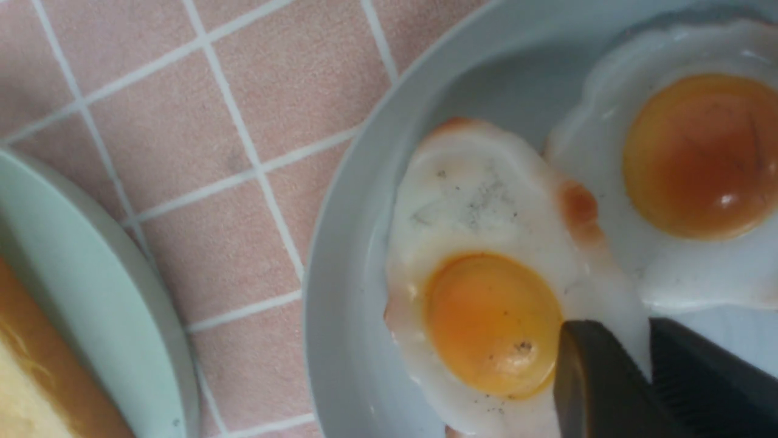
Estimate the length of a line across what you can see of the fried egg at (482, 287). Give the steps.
Real size ≈ 5.8 cm
Opposite edges: (390, 330), (601, 233)
Size in the image = √((601 − 390)² + (330 − 233)²) = 232 px
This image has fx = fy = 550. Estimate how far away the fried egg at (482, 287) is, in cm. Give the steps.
Depth = focal length × real size ÷ size in the image = 550 × 5.8 ÷ 232 = 13.8 cm
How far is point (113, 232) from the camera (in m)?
0.165
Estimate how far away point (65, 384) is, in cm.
17.5
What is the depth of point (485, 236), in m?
0.129
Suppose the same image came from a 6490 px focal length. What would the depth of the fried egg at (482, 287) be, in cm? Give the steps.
Depth = focal length × real size ÷ size in the image = 6490 × 5.8 ÷ 232 = 162.2 cm
